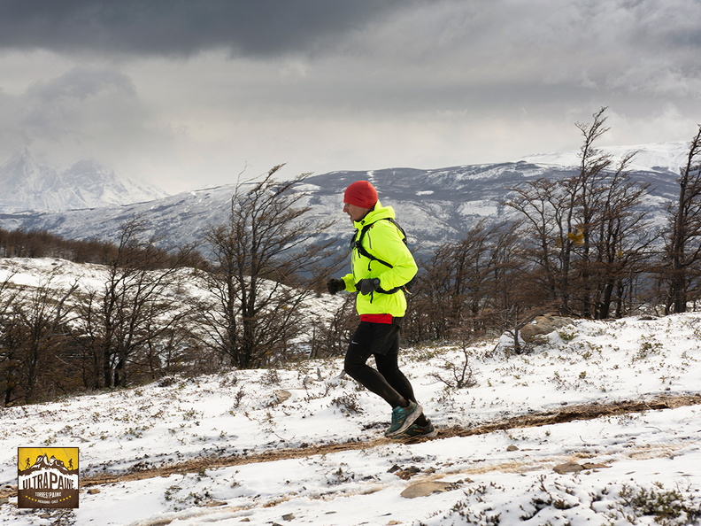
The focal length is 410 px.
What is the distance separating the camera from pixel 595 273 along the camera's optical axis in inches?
830

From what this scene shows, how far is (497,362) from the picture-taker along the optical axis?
8.83 metres

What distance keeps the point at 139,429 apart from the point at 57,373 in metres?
21.4

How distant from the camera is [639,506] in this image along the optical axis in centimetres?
228

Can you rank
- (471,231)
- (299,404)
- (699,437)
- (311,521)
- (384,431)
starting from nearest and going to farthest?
(311,521)
(699,437)
(384,431)
(299,404)
(471,231)

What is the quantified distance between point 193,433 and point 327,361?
7.07 meters

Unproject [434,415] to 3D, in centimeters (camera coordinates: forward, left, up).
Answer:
(541, -110, -202)

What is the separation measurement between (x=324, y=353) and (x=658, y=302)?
79.0 feet

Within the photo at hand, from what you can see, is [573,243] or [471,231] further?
[471,231]

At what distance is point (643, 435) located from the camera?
379cm

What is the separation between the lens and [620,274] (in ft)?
66.5

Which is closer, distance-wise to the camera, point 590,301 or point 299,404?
point 299,404

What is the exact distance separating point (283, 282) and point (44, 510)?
12.4 m

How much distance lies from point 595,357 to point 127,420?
339 inches

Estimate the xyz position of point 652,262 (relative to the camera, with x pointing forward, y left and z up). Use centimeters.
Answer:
(2256, -1664, 2)

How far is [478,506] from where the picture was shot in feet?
8.54

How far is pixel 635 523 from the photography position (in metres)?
2.13

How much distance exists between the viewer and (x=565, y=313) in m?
20.8

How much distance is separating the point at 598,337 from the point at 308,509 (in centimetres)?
898

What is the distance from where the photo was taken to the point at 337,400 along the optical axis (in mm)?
5984

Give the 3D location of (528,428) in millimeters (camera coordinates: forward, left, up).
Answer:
(4352, -1893, -1752)

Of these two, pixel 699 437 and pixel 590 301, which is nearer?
pixel 699 437

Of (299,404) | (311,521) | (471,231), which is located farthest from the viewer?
(471,231)
